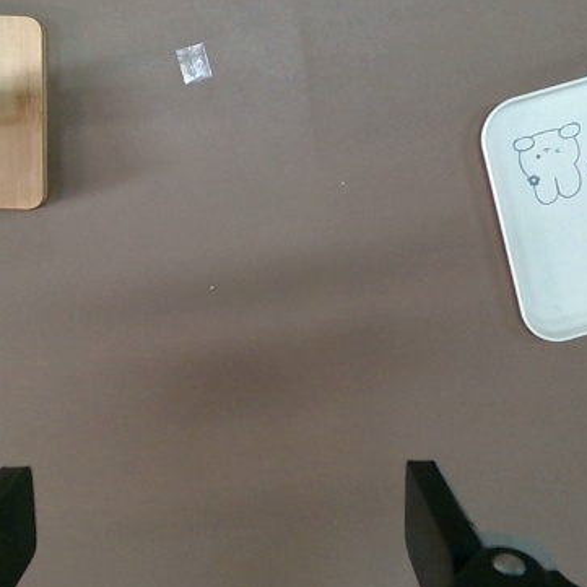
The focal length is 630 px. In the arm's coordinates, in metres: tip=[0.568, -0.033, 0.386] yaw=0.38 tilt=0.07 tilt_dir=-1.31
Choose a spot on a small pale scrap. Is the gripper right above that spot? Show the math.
Small pale scrap: pixel (191, 57)
Where the gripper would land: (255, 239)
Error right in the image ≈ -0.052 m
Error up in the image ≈ 0.155 m
Image right, in the arm's axes = (cos(yaw), sin(yaw)) = (cos(0.38), sin(0.38)) = (0.929, 0.371)
Image up, in the arm's axes = (-sin(yaw), cos(yaw)) = (-0.371, 0.929)
Move = error right × image right + error up × image up = -0.052 × (0.929, 0.371) + 0.155 × (-0.371, 0.929) = (-0.106, 0.125) m
Target = tip + move = (0.568, -0.033) + (-0.106, 0.125) = (0.462, 0.092) m
Distance to move = √((-0.106)² + 0.125²) = 0.164 m
Lined up (within 0.02 m)? 0.164 ≥ 0.02, so no
